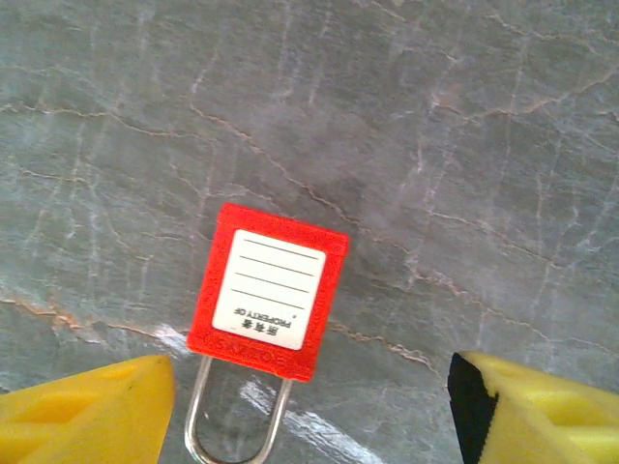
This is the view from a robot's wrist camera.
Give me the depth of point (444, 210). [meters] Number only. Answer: 0.127
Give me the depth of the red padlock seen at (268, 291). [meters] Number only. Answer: 0.110
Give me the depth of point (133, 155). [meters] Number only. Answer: 0.129
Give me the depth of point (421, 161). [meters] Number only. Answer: 0.127
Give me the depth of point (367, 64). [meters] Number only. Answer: 0.126
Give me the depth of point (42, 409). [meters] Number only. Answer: 0.071
